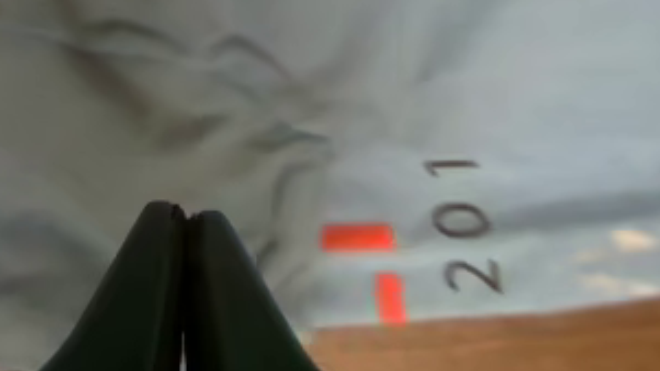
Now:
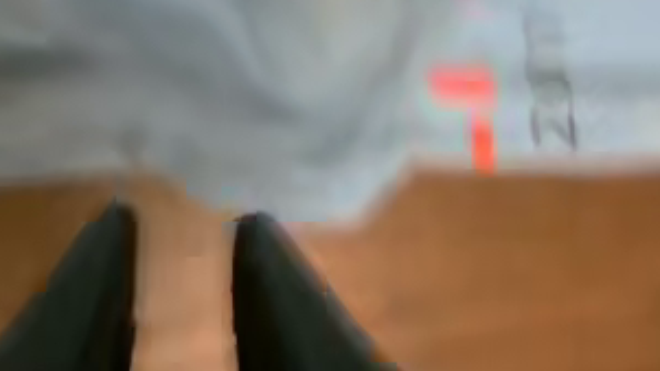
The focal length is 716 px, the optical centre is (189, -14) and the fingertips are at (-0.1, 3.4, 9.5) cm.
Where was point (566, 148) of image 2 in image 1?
[490, 292]
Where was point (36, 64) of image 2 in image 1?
out of view
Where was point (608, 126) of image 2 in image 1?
[537, 265]
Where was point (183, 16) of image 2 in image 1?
[20, 219]
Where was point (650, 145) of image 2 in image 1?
[592, 285]
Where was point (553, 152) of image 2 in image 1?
[475, 304]
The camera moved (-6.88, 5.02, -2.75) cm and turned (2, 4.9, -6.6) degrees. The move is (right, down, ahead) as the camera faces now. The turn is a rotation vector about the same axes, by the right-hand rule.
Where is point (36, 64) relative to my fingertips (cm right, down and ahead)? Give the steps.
Same point in image 1: out of view, so can't triangulate
Estimated depth ~ 21.7 cm
Right of the camera = (x - centre x) * depth / focal length = (36 - 189) * 21.7 / 716 = -4.6 cm
Down from the camera = (y - centre y) * depth / focal length = (64 - (-14)) * 21.7 / 716 = 2.4 cm
Offset = (right, down, depth) - fingertips = (-4.6, 2.4, 21.7) - (-0.1, 3.4, 9.5) = (-4.5, -1.0, 12.2) cm
Would the fingertips close on that exact spot? no
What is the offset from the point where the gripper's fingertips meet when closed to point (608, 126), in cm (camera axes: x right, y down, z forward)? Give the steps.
Same point in image 1: (537, 265)
Lens distortion: small
With the camera's turn undone = (537, 265) rotated by (-2, -4.9, 6.6) degrees = (434, 318)
Shift in y = 318 - 126 = 192 px
Pixels from centre = 318 - (-14) = 332 px
Depth = (focal length * move down - pixels from centre * move ahead) / shift = (716 * 5.02 - 332 * (-2.75)) / 192 = (3594.32 - (-913)) / 192 = 4507.32 / 192 = 23.5 cm
Right of the camera ~ 14.0 cm
Down from the camera ~ 4.6 cm
Offset = (right, down, depth) - fingertips = (14.0, 4.6, 23.5) - (-0.1, 3.4, 9.5) = (14.1, 1.2, 14.0) cm
Would the fingertips close on that exact spot? no
